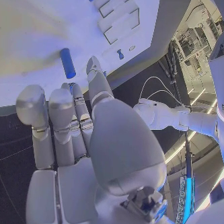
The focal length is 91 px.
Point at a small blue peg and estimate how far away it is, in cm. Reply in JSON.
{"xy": [67, 63], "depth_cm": 13.1}
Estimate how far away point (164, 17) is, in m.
0.175
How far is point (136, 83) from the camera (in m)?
0.747
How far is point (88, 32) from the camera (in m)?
0.137
